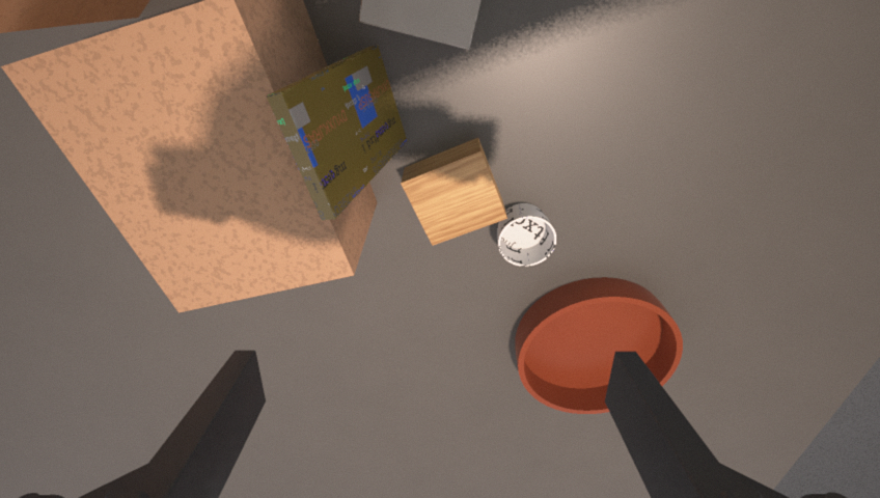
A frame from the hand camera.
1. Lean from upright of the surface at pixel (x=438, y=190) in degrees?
About 90°.
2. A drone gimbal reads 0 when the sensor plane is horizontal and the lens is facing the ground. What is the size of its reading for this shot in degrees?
About 31°.
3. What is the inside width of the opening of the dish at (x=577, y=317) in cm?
About 11.8 cm.
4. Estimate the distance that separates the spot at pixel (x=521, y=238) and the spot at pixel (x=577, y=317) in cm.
About 9.2 cm.
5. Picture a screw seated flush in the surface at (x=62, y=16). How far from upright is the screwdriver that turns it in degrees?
About 90°.
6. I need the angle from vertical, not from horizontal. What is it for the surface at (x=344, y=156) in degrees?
About 16°.
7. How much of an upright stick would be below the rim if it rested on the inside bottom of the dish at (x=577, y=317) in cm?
About 2.4 cm.
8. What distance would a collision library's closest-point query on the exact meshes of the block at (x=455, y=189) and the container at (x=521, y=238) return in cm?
About 0.5 cm.
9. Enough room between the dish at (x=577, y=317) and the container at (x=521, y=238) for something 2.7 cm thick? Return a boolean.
True
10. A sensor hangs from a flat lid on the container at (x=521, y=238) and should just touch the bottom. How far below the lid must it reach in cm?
About 1.9 cm.
